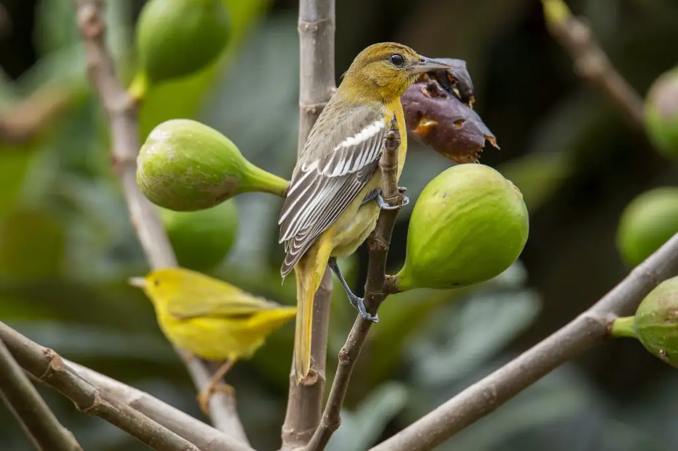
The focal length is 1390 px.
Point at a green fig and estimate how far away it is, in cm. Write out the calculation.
Position in the image: (197, 168)
Endpoints: (138, 157), (287, 184)
Size in pixels = sqrt((287 - 138)^2 + (184 - 157)^2) = 151 px
True size ≈ 7.0 cm
Distance = focal length * true size / size in pixels = 1390 * 7.0 / 151 = 64.4 cm
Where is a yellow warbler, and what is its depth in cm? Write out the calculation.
Position in the image: (210, 317)
Endpoints: (131, 278), (262, 343)
Size in pixels = sqrt((262 - 131)^2 + (343 - 278)^2) = 146 px
True size ≈ 9.6 cm
Distance = focal length * true size / size in pixels = 1390 * 9.6 / 146 = 91.4 cm
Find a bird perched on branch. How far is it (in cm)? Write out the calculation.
Position in the image: (343, 178)
Endpoints: (297, 378), (389, 43)
Size in pixels = sqrt((389 - 297)^2 + (378 - 43)^2) = 347 px
True size ≈ 16.6 cm
Distance = focal length * true size / size in pixels = 1390 * 16.6 / 347 = 66.5 cm
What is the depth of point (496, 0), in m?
1.205
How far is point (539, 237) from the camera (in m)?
1.217
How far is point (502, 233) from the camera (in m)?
0.565
